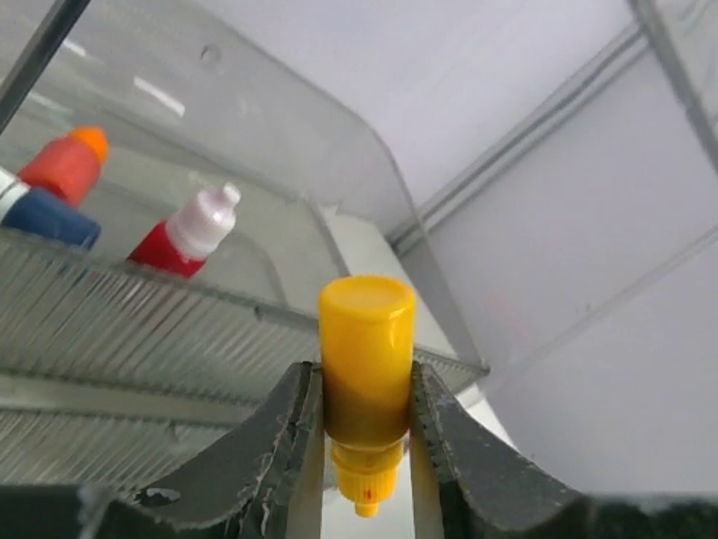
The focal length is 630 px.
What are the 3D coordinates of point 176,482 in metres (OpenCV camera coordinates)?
(-0.023, 0.027, 0.078)

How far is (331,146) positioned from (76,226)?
0.207 meters

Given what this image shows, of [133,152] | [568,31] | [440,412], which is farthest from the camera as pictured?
[568,31]

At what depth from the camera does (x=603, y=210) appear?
73.2cm

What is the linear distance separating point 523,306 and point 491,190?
15.4cm

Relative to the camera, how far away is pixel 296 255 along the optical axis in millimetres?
393

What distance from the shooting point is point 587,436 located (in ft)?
2.352

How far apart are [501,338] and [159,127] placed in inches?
21.72

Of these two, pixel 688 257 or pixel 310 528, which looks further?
pixel 688 257

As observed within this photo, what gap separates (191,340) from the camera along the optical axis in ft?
0.652

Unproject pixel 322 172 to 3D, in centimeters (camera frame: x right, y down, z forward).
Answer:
(-2.3, -6.0, 40.0)

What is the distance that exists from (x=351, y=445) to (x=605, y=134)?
699 mm

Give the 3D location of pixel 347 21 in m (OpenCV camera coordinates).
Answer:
(-0.009, -0.199, 0.517)

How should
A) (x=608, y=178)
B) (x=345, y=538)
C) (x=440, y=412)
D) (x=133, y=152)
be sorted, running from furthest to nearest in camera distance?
(x=608, y=178) > (x=345, y=538) > (x=133, y=152) > (x=440, y=412)

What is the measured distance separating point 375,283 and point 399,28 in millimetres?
469

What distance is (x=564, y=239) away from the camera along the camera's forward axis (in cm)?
75.3

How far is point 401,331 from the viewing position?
0.124 metres

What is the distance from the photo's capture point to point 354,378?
126 mm

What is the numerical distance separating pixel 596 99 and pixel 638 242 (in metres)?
0.178

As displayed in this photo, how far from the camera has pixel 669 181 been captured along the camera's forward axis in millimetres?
696

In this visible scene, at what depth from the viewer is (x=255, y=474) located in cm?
8.1

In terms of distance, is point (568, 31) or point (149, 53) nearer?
point (149, 53)
